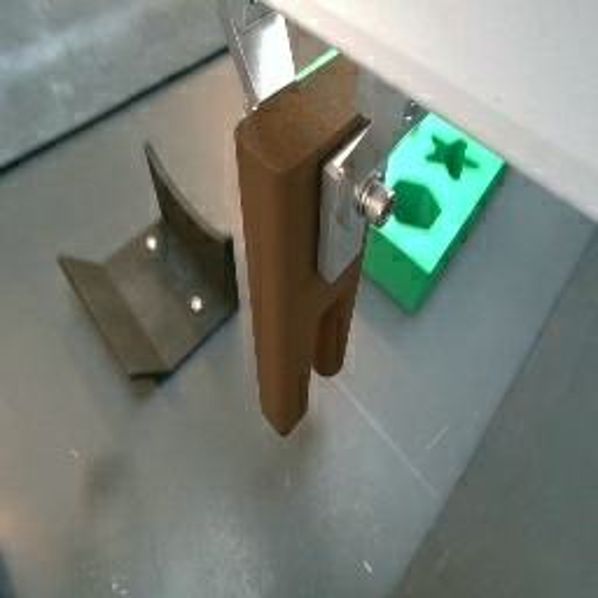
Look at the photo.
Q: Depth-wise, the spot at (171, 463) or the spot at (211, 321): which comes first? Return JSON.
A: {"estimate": "spot at (171, 463)"}
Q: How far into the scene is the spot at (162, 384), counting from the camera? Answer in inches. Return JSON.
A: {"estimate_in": 12.1}
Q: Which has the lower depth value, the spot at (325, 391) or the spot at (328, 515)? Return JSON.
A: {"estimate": "spot at (328, 515)"}
